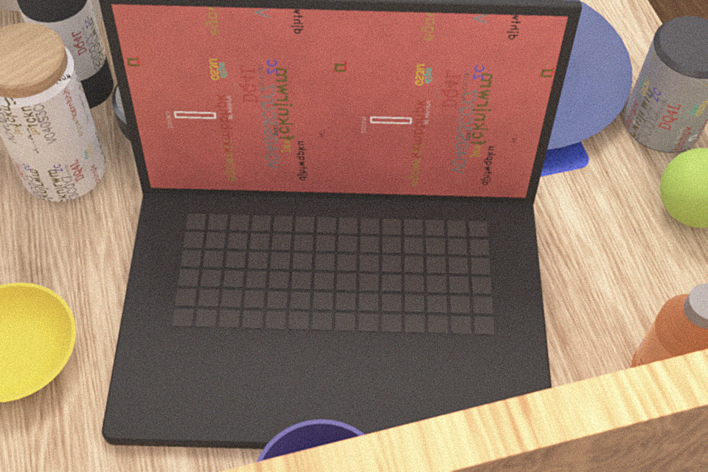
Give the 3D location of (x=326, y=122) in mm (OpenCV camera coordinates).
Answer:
(-23, -93, 775)

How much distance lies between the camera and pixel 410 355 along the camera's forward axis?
2.507 feet

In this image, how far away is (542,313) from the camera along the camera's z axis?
78.7cm

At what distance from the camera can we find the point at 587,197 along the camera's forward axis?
86.7 centimetres

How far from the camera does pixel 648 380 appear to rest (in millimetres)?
347

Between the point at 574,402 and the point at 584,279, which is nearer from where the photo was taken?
the point at 574,402

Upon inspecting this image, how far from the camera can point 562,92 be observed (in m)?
0.930

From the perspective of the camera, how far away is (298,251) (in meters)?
0.816

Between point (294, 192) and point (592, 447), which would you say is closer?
point (592, 447)

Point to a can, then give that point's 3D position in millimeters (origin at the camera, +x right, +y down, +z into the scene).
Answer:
[672,88], at (277, -129, 826)

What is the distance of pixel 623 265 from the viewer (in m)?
0.828

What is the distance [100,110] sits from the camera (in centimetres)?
91.4

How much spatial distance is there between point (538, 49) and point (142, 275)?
1.218 ft

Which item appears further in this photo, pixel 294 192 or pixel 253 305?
pixel 294 192

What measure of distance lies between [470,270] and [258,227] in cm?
18.7

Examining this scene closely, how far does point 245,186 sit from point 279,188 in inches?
1.18

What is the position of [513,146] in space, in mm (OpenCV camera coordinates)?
(133, -75, 792)

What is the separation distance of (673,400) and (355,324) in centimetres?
45.1
